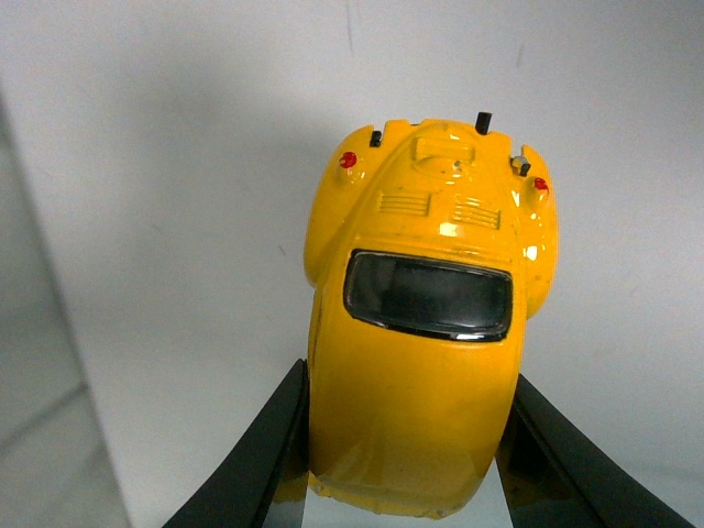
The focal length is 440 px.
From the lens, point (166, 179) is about 0.175 meters away.
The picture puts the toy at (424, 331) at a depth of 0.069 meters.
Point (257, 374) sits 0.199 meters from the camera.
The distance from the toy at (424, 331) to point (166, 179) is 0.144 meters.
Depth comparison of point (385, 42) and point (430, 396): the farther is point (385, 42).
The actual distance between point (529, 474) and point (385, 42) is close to 0.133 meters.
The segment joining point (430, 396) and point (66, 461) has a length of 0.232 meters.
